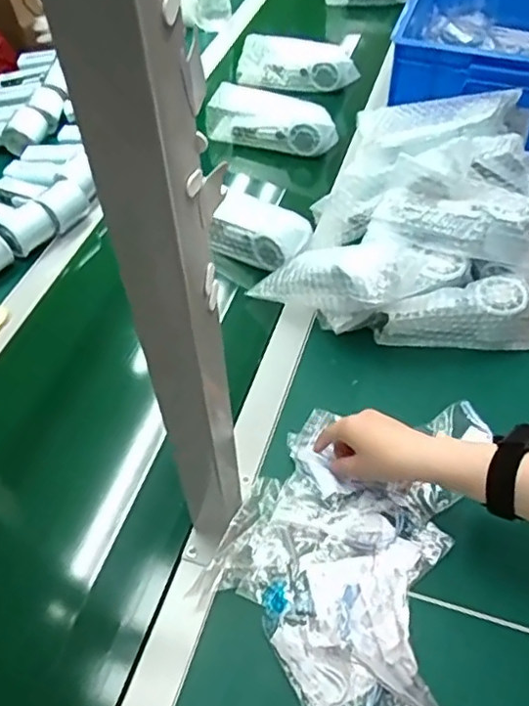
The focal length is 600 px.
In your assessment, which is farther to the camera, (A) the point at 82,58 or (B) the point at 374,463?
(B) the point at 374,463

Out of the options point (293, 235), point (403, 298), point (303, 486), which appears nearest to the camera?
point (303, 486)

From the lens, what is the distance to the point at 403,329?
662mm

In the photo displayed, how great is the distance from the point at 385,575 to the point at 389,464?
0.333 ft

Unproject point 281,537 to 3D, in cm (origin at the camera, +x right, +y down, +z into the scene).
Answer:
(1.5, 16.8, 54.4)

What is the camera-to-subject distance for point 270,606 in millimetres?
528

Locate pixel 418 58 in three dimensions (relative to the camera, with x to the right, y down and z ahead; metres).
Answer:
(0.217, -0.415, 0.850)

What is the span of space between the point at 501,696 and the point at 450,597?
0.084m

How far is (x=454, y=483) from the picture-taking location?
488 mm

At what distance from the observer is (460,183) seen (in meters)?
0.713

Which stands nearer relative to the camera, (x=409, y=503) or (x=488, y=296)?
(x=409, y=503)

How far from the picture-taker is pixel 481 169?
77.0 centimetres

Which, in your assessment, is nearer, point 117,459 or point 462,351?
point 462,351

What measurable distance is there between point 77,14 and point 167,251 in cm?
10.8

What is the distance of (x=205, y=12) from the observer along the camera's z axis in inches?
48.09

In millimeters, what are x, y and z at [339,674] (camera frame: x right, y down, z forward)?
(62, 264, 489)

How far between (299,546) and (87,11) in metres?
0.467

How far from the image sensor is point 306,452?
0.620m

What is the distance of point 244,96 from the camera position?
939mm

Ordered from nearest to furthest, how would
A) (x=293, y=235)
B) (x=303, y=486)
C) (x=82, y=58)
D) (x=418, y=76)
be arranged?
(x=82, y=58) → (x=303, y=486) → (x=293, y=235) → (x=418, y=76)

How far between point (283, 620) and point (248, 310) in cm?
38.7

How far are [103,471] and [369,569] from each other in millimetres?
469

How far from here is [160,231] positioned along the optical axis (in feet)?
0.931
